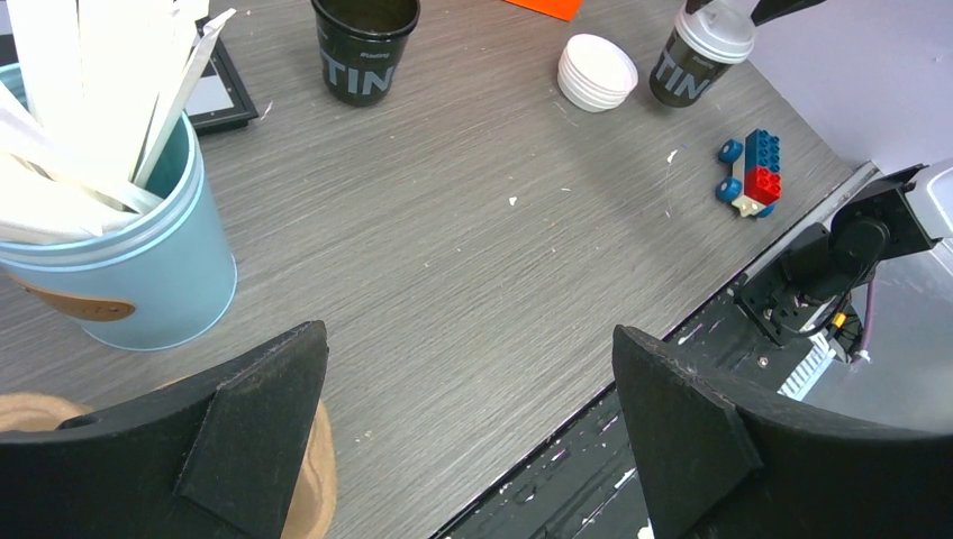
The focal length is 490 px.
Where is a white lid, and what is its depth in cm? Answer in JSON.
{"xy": [597, 58], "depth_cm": 55.5}
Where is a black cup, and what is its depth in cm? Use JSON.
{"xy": [355, 84], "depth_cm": 43.6}
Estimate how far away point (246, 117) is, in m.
0.406
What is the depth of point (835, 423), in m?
0.069
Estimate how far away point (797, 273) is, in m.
0.523
